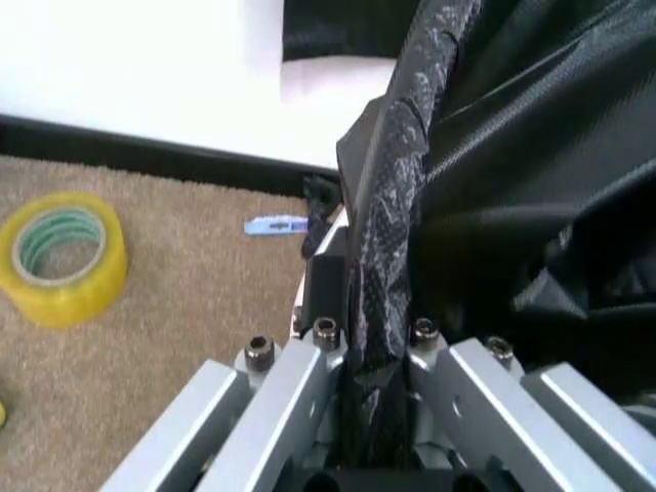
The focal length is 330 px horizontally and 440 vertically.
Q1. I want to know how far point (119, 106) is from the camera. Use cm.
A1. 42.9 cm

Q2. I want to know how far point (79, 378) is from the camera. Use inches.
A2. 14.0 in

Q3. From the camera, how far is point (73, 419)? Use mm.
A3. 337 mm

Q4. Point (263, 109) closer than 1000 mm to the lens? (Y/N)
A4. Y

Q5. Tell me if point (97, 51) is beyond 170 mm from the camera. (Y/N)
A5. Y

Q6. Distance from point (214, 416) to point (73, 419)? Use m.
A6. 0.369 m

